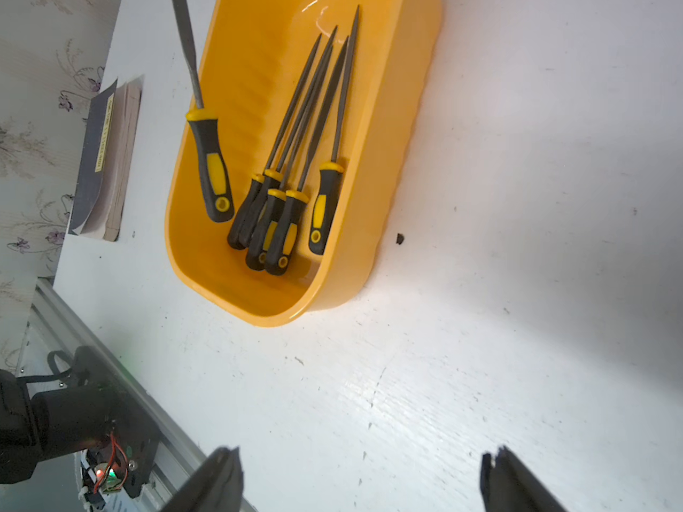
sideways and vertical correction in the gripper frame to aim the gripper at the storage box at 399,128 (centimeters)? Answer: right: 2.6 and up: 5.9
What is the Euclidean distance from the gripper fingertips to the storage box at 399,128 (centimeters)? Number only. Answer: 17.5
